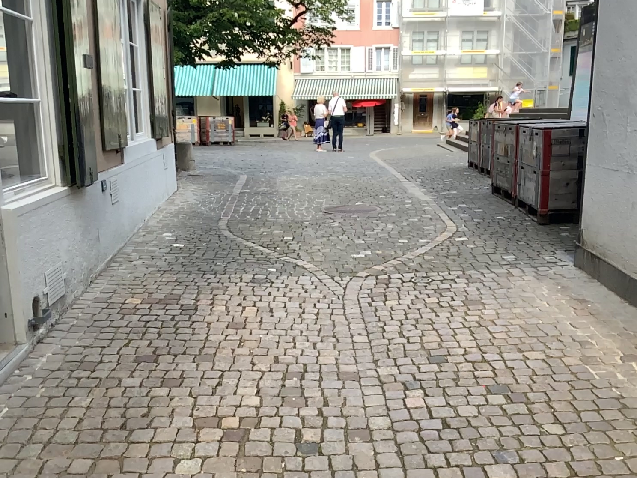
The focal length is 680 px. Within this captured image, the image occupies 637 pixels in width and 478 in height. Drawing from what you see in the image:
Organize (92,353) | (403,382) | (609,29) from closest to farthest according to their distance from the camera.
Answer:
(403,382) → (92,353) → (609,29)

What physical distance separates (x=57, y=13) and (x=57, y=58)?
27cm

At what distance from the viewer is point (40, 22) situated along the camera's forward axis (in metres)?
4.13

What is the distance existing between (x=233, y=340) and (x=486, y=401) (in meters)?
1.46

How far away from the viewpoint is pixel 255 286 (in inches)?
189

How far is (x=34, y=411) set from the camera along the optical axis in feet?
9.66

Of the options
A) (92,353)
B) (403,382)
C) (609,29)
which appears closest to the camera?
(403,382)

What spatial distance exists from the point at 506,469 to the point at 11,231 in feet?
8.47

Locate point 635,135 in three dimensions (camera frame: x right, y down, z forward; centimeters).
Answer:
(194, -64, 416)

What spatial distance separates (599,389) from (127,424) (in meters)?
2.11

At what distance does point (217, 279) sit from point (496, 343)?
6.97ft

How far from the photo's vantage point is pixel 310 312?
431cm

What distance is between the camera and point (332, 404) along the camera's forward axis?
3.07 meters

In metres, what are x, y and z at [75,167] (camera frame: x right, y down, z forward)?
(-1.60, -0.47, 4.53)

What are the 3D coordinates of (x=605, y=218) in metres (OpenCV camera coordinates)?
(1.93, -0.14, 4.55)

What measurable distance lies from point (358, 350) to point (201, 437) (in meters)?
1.19

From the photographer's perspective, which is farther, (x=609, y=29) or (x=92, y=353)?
(x=609, y=29)

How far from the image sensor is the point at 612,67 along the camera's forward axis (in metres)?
4.50

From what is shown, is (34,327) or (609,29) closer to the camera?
(34,327)

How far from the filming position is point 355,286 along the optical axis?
4.85m

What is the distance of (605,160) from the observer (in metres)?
4.55

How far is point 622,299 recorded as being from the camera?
428 centimetres

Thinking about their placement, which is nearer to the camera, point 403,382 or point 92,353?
point 403,382
